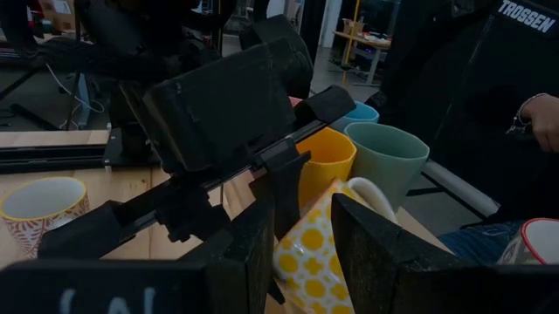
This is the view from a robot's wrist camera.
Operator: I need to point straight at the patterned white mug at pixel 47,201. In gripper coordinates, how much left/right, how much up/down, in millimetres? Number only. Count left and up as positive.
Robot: [+312, -118]
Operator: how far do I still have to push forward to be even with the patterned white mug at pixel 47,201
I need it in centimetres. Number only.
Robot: 22.2
